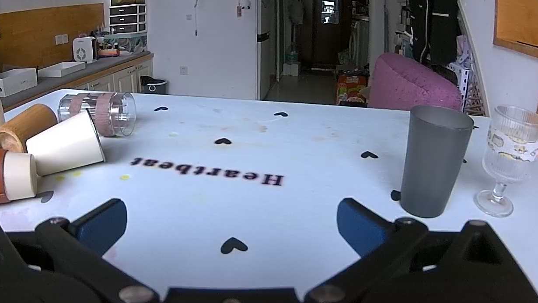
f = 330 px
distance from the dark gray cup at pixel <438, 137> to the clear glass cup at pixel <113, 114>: 46.7 cm
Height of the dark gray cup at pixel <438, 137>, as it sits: 11.2 cm
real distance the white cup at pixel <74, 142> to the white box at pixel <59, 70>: 210.4 cm
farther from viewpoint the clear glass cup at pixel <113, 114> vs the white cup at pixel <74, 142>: the clear glass cup
